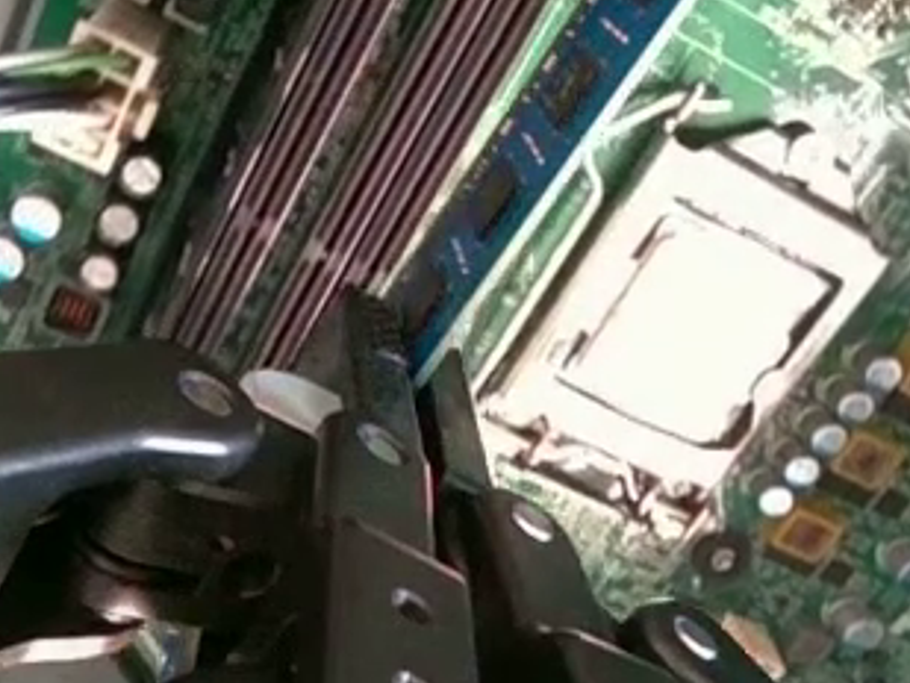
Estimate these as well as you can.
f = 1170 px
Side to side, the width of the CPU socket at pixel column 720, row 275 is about 5.5 centimetres.
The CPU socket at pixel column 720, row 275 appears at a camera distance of 19.3 centimetres.
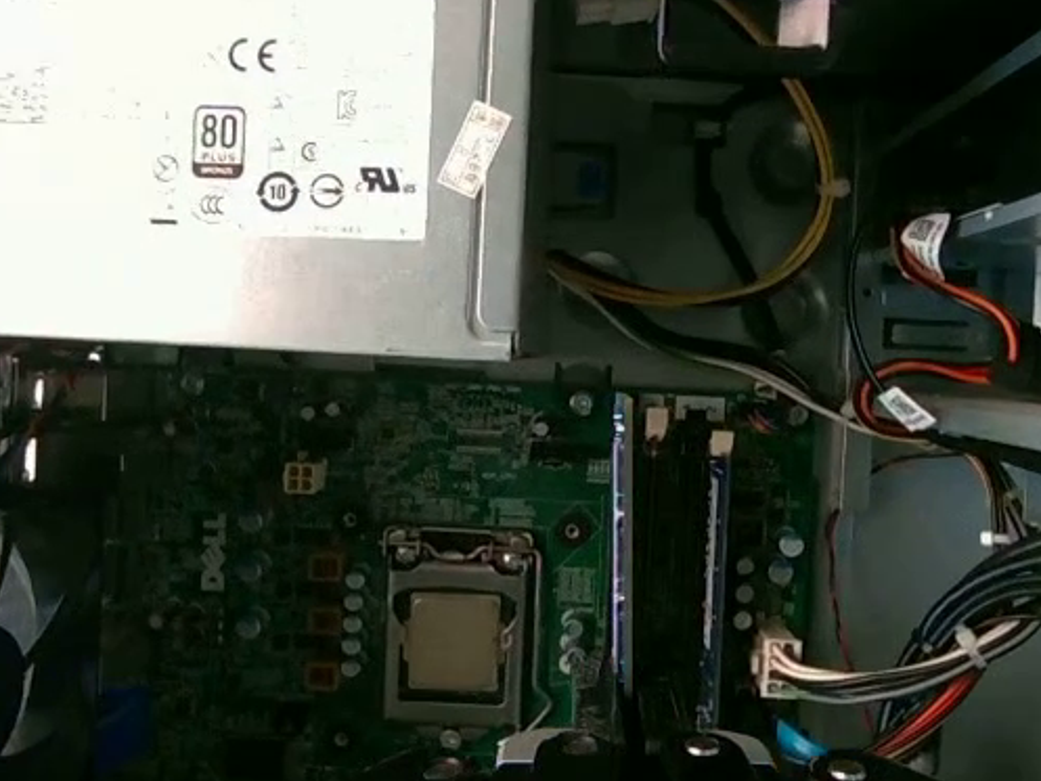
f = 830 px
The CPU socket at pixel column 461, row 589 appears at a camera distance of 27.6 centimetres.
